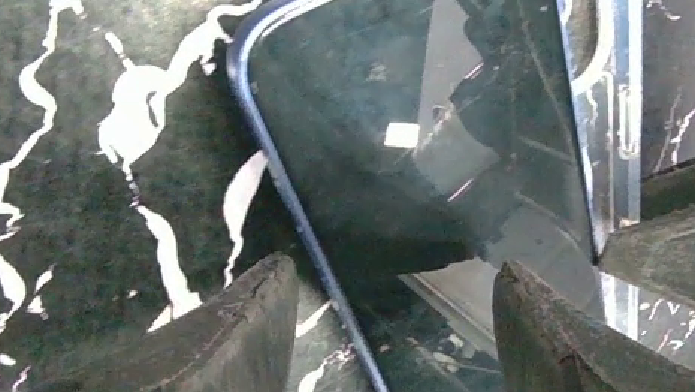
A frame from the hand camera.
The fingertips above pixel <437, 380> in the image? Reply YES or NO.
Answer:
YES
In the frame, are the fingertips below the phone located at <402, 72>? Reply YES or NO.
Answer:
YES
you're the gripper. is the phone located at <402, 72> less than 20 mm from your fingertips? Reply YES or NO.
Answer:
NO
